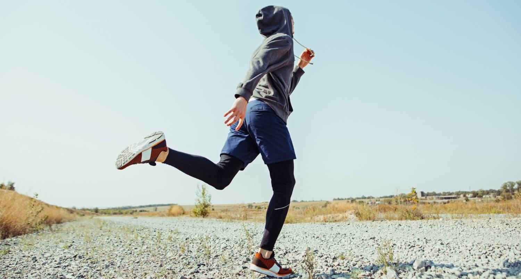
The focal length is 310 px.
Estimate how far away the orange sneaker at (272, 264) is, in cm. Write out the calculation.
Opposite edges: (252, 258), (293, 272)
True size across the line of sight: about 35.1 cm
Size in the image = sqrt((293 - 252)^2 + (272 - 258)^2) = 43 px
Depth = focal length * true size / size in the image = 310 * 35.1 / 43 = 253.0 cm
